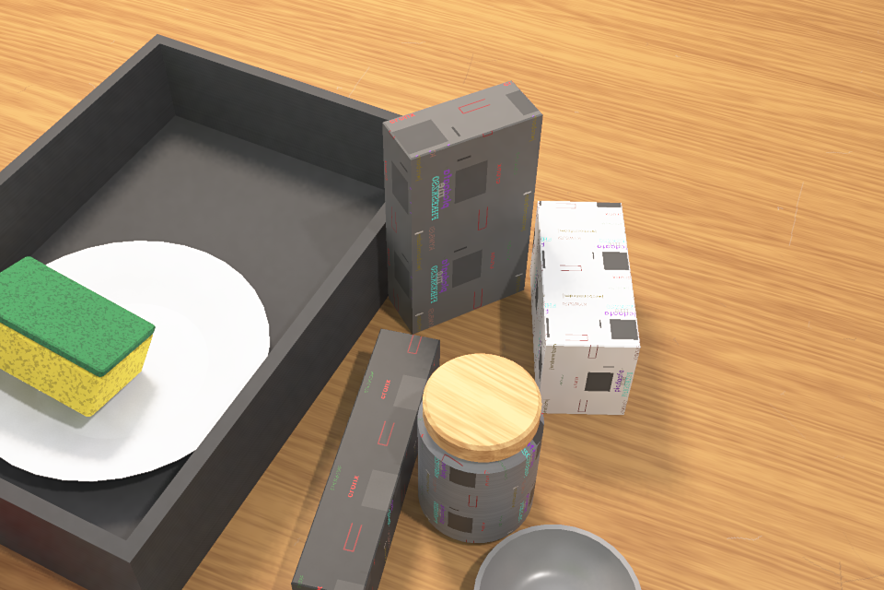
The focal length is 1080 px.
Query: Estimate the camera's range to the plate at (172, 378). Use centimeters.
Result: 71.7
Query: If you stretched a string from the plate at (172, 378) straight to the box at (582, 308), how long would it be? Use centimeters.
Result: 27.4
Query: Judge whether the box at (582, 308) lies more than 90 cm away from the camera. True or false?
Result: false
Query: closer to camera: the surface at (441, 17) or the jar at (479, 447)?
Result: jar at (479, 447)
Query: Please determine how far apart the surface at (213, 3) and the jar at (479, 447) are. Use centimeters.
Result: 61.2
